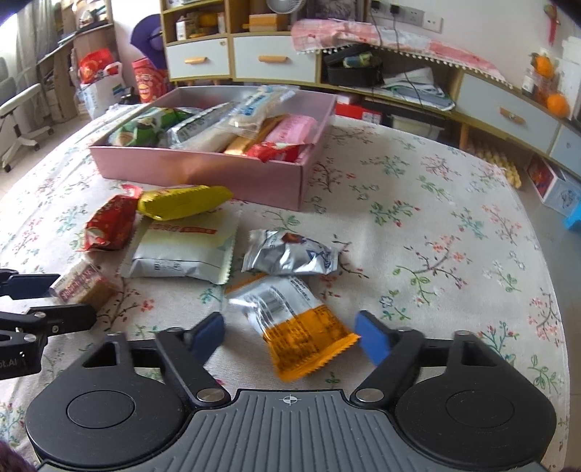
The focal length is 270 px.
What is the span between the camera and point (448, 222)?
0.223 m

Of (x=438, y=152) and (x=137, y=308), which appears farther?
(x=438, y=152)

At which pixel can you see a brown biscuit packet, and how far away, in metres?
[82,285], 0.148 metres

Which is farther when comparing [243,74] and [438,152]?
[243,74]

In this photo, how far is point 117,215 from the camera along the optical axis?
0.181 m

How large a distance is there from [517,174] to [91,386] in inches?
54.91

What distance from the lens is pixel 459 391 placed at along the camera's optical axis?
0.162ft

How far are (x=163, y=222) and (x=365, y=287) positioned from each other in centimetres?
16.0

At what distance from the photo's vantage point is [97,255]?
18.8 cm

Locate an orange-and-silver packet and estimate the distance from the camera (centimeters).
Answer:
(298,327), 14.2 centimeters

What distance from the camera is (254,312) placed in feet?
0.487

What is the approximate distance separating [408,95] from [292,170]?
35.46 inches

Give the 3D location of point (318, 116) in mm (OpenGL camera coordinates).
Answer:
(37, 185, -339)

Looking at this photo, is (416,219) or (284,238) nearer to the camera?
(284,238)

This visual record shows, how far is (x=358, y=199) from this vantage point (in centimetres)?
24.1

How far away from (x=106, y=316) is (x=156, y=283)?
0.047 meters

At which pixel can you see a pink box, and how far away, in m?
[203,171], 0.219 m

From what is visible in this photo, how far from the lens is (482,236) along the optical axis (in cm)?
21.2

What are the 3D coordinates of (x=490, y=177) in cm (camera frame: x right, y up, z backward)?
(27.1, 10.0, -28.7)

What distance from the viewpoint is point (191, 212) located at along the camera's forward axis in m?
0.175
